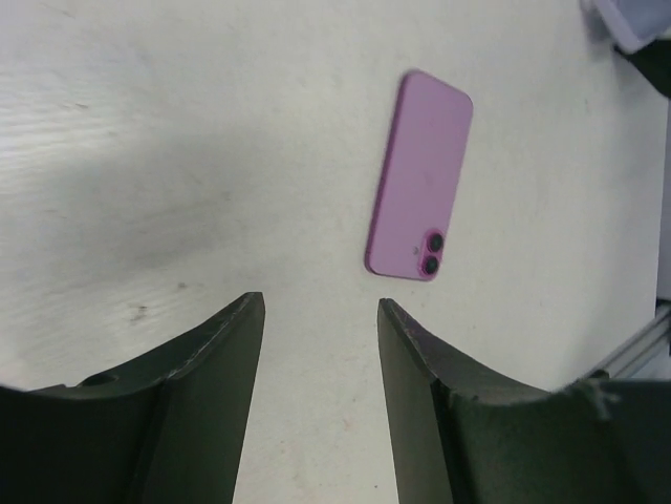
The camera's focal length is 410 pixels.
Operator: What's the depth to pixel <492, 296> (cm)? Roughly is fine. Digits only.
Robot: 38
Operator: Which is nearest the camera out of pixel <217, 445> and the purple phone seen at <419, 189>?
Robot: pixel <217, 445>
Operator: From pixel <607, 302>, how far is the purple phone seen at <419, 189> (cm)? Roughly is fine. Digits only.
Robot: 36
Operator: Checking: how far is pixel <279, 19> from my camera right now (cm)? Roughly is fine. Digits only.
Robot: 24
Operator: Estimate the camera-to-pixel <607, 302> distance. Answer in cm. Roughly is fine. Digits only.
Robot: 51
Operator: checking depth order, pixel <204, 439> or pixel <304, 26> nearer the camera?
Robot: pixel <204, 439>
